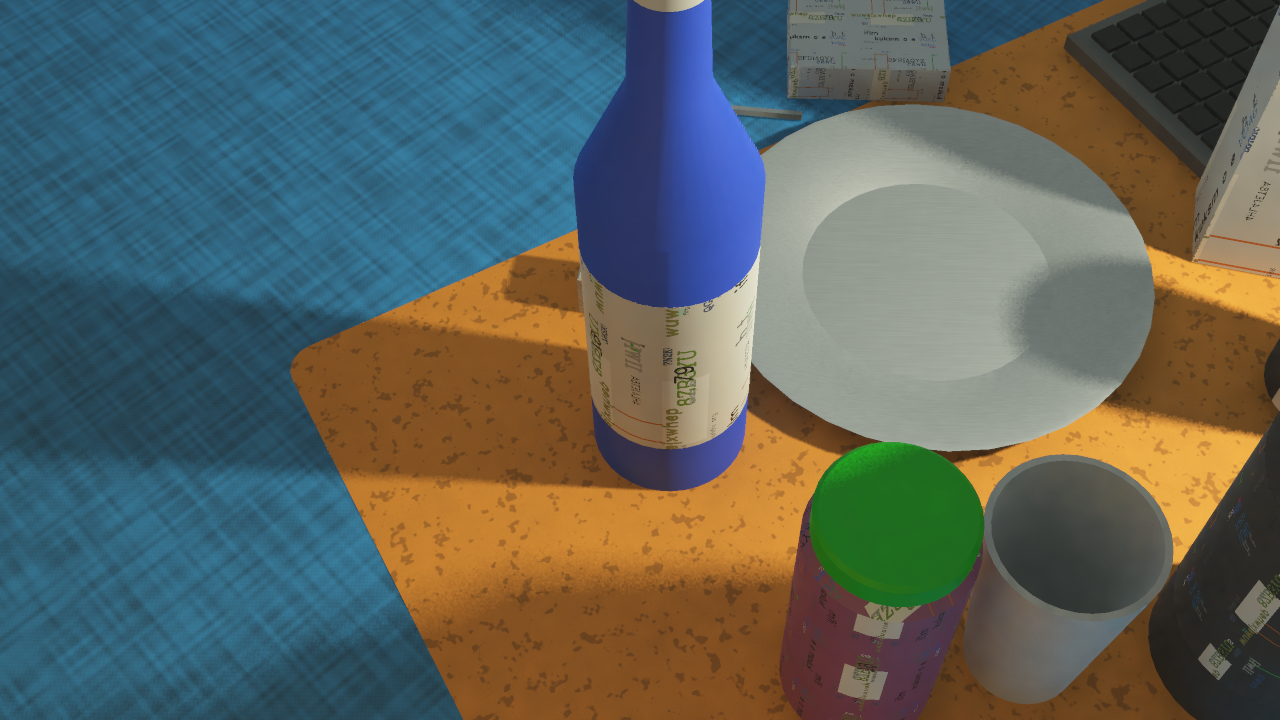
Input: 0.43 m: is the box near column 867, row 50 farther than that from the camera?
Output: Yes.
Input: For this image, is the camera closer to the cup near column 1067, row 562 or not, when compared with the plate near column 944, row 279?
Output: Yes.
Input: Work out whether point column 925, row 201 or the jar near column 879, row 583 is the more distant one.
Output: point column 925, row 201
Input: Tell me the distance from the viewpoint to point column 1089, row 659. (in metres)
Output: 0.586
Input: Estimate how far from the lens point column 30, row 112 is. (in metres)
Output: 0.850
